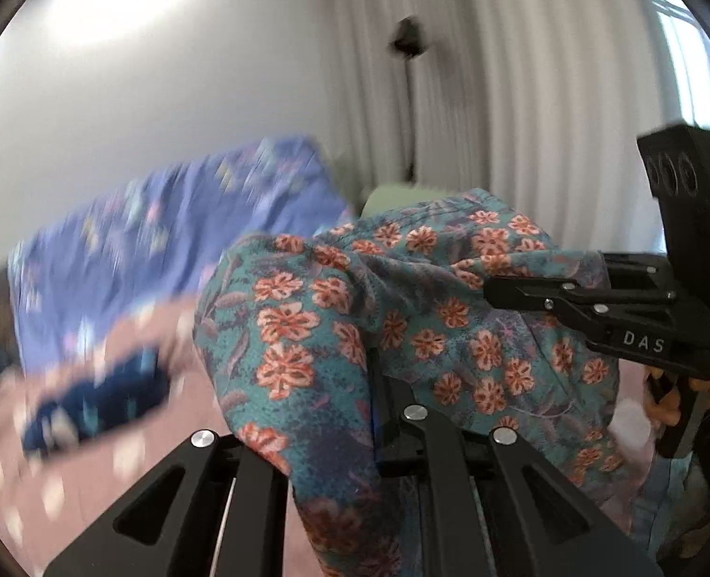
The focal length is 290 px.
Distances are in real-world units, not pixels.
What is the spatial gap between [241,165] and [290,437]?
1144 mm

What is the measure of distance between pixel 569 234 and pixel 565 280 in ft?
2.985

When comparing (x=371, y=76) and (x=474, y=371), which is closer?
(x=474, y=371)

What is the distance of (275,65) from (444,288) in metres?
1.466

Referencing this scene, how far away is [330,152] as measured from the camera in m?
1.395

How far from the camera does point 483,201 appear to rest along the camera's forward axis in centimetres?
18.2

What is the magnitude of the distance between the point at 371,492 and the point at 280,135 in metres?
1.413

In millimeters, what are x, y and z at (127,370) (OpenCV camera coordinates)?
(-370, 135, 350)

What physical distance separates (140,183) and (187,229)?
0.878 feet

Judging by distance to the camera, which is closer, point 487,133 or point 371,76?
point 487,133

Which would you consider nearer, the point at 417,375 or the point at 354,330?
the point at 354,330

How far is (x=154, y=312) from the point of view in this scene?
0.587 metres

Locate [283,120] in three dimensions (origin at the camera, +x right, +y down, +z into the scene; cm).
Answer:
(-33.7, -79.2, 118.1)

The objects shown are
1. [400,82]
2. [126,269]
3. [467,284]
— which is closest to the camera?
[467,284]

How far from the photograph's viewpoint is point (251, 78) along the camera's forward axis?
3.317 ft

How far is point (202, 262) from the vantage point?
2.904 feet

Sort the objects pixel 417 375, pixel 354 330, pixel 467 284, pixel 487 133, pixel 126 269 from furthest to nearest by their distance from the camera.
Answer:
pixel 487 133 → pixel 126 269 → pixel 467 284 → pixel 417 375 → pixel 354 330

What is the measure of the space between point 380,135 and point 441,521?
4.500ft

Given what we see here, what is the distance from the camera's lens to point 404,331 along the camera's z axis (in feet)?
0.459

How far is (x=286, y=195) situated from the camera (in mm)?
1057

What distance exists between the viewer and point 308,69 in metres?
1.159

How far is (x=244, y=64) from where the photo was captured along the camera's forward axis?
0.963m

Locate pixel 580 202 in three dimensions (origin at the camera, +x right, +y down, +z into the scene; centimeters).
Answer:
(73.4, -27.5, 70.2)
